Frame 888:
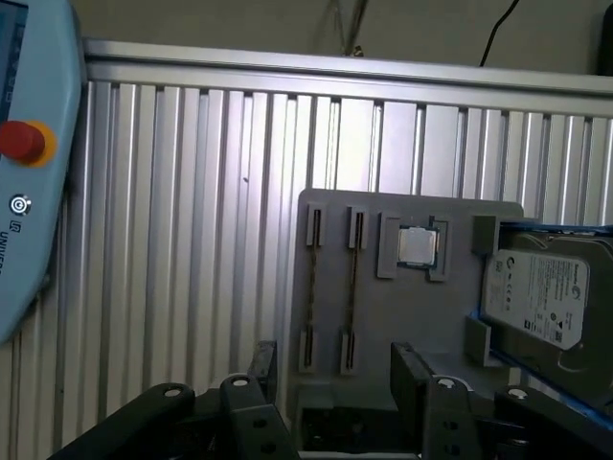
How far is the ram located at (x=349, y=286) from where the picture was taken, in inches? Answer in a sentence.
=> Seen from the camera, the ram located at (x=349, y=286) lies at a depth of 13.4 inches.
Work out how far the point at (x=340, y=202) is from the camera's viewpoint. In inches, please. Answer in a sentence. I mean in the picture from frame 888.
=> The depth of the point at (x=340, y=202) is 13.3 inches.
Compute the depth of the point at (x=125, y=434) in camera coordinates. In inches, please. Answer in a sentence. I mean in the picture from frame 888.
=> From where the picture was taken, the point at (x=125, y=434) is about 3.2 inches away.
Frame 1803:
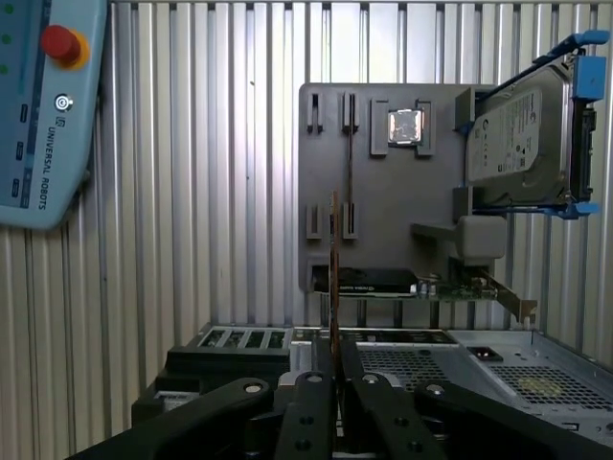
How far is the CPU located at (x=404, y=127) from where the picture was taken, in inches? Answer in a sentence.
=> The CPU located at (x=404, y=127) appears at a camera distance of 14.9 inches.
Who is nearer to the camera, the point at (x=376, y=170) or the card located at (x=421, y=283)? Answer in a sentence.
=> When the point at (x=376, y=170) and the card located at (x=421, y=283) are compared by distance to the camera, the closer is the card located at (x=421, y=283).
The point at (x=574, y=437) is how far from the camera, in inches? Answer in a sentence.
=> Along the camera's viewing axis, the point at (x=574, y=437) is 3.2 inches out.
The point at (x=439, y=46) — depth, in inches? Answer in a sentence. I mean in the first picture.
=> By my estimate, the point at (x=439, y=46) is 34.7 inches from the camera.
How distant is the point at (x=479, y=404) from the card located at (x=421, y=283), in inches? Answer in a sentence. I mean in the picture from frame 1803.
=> A string stretched from the card located at (x=421, y=283) to the point at (x=479, y=404) would measure 9.7 inches.
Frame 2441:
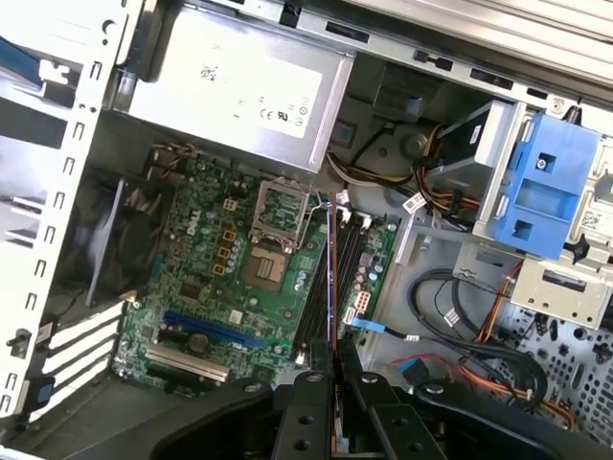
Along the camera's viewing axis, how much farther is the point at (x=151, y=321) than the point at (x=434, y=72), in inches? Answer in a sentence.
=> With the point at (x=434, y=72) set to zero depth, the point at (x=151, y=321) sits at 6.6 inches.
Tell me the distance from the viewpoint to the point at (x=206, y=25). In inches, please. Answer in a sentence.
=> The point at (x=206, y=25) sits 9.3 inches from the camera.
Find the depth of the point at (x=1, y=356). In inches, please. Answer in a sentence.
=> The point at (x=1, y=356) is at a depth of 9.3 inches.
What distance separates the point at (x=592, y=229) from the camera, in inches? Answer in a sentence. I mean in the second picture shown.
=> From where the picture was taken, the point at (x=592, y=229) is about 15.8 inches away.
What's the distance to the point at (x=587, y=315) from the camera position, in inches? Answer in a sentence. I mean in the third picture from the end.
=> The image puts the point at (x=587, y=315) at a depth of 8.8 inches.
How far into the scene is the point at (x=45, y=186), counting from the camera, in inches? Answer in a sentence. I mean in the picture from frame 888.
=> The distance from the camera to the point at (x=45, y=186) is 11.8 inches.
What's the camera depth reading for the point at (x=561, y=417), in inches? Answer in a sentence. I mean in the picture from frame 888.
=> Relative to the camera, the point at (x=561, y=417) sits at a depth of 3.5 inches.
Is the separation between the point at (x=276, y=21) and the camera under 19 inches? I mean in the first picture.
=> No
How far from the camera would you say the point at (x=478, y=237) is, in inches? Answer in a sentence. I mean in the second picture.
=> The point at (x=478, y=237) lies at roughly 10.1 inches from the camera.
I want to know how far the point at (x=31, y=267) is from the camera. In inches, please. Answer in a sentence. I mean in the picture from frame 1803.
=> The point at (x=31, y=267) appears at a camera distance of 16.0 inches.
